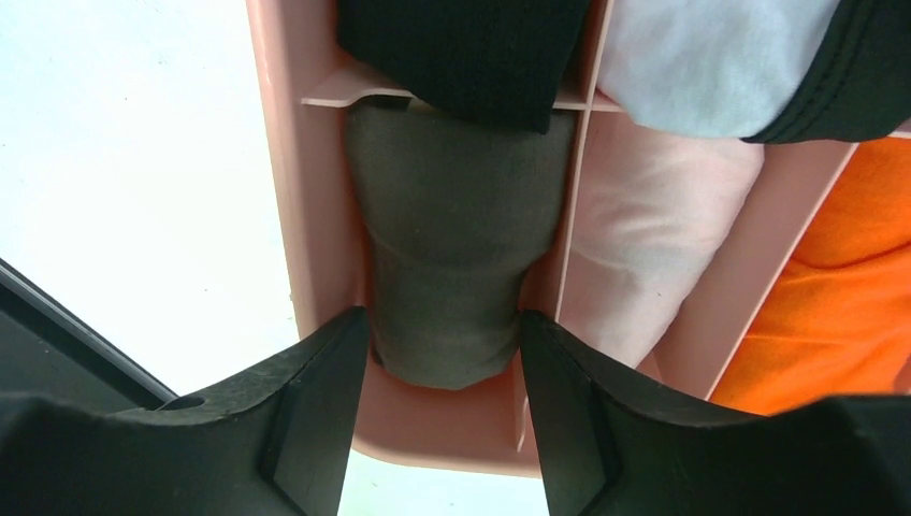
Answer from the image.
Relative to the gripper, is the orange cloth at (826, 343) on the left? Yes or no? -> No.
